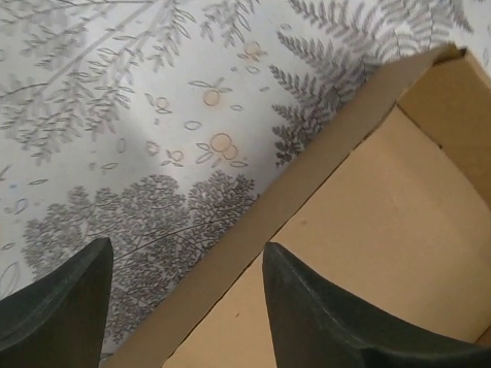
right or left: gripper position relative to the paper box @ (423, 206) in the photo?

Left

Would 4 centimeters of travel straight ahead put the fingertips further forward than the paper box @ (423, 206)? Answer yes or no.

No

